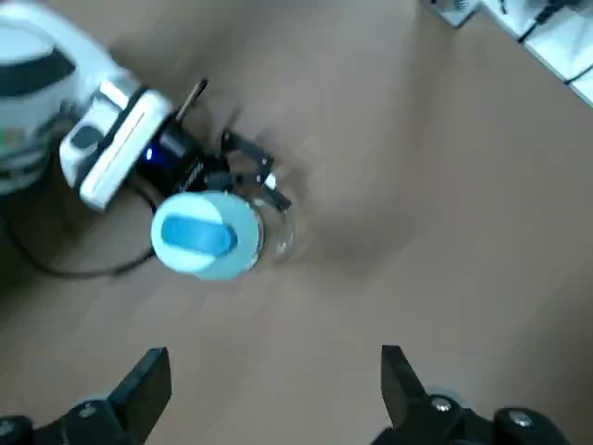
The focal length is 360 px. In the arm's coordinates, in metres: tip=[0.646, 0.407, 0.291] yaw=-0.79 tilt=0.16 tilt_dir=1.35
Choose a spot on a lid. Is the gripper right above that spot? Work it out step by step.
Lid: at (206, 233)
Spot straight below the gripper: (311, 272)
Error right in the picture: about -0.057 m
Error up in the picture: about 0.051 m
Picture right, in the arm's axes = (cos(yaw), sin(yaw)) = (cos(-0.79), sin(-0.79)) = (0.704, -0.710)
Picture up, in the arm's axes = (-sin(yaw), cos(yaw)) = (0.710, 0.704)
Move = error right * picture right + error up * picture up = -0.057 * (0.704, -0.710) + 0.051 * (0.710, 0.704) = (-0.004, 0.076) m
Target = tip + move = (0.646, 0.407) + (-0.004, 0.076) = (0.642, 0.483) m
Distance to move = sqrt((-0.004)^2 + 0.076^2) = 0.076 m
Lined up (within 0.02 m)? 0.076 >= 0.02, so no
